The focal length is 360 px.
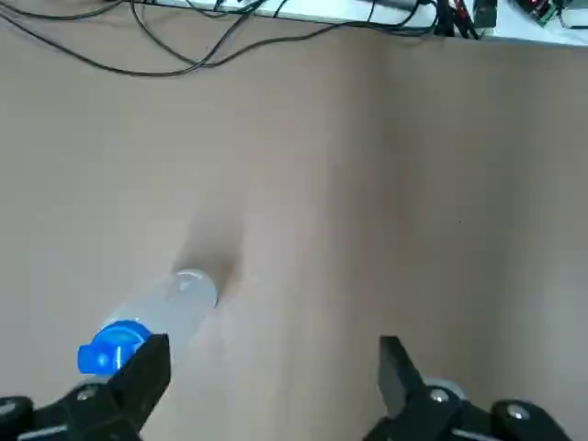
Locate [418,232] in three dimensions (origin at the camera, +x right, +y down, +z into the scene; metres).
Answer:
(0.202, 0.012, 0.585)

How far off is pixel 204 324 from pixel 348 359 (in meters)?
0.25

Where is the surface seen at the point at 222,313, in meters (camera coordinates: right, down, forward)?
(-0.120, 0.146, 0.590)

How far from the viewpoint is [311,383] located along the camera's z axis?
597 mm

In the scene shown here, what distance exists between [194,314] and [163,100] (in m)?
0.34

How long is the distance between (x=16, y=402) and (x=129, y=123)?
0.56 meters

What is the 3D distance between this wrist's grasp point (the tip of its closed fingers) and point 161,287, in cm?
36.8

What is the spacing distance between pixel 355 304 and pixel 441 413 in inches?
20.20

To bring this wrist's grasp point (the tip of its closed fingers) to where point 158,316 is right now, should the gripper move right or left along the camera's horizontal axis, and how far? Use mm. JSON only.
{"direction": "left", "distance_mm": 144}

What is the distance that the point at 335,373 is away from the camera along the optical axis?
59.7 centimetres

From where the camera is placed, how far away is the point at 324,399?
0.60m

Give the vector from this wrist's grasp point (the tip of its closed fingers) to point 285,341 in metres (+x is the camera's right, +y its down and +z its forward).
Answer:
(-0.009, 0.142, 0.437)

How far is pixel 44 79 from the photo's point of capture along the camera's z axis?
56.6 cm

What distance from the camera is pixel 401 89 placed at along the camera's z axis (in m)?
0.57

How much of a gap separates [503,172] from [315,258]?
0.34 metres

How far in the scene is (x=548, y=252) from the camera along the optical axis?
23.16 inches

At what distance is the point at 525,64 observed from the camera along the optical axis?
1.876ft

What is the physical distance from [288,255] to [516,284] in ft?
1.26

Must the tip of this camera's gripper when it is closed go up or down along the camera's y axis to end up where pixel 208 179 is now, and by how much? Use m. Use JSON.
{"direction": "up", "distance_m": 0.125}

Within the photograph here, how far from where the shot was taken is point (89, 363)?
33.8 cm

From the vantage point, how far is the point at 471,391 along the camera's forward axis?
0.60m

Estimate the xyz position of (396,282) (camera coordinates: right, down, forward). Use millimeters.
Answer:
(167, 94, 589)
